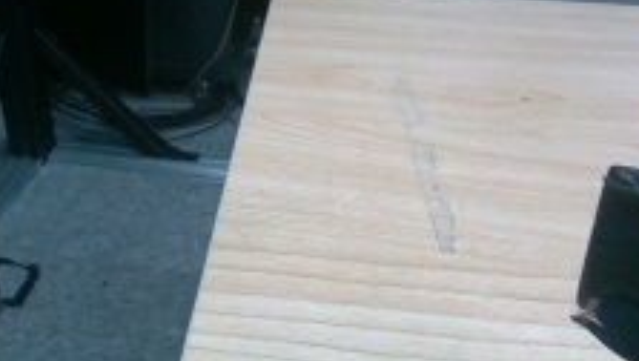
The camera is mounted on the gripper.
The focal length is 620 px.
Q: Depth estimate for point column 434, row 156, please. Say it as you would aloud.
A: twenty-eight centimetres
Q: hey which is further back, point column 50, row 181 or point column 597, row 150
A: point column 50, row 181
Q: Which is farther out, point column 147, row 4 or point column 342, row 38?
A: point column 147, row 4
